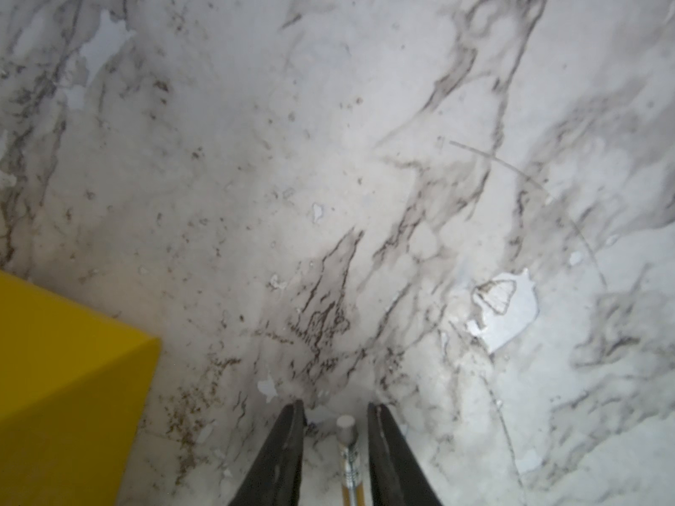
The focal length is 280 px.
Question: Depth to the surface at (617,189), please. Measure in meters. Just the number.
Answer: 0.08

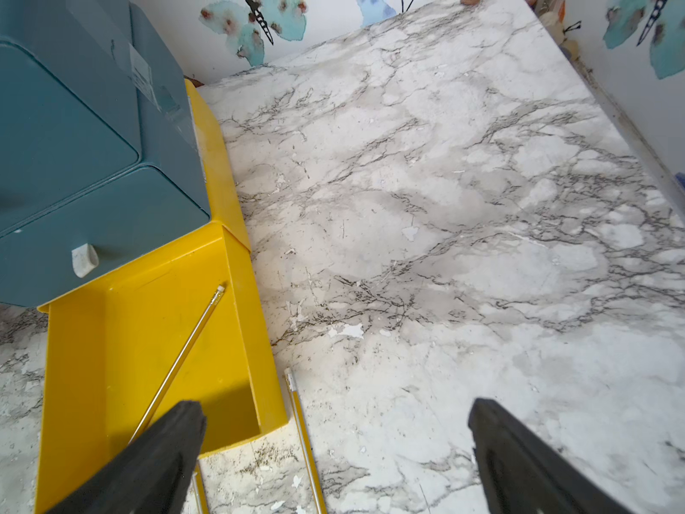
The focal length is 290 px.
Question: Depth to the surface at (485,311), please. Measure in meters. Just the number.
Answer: 0.26

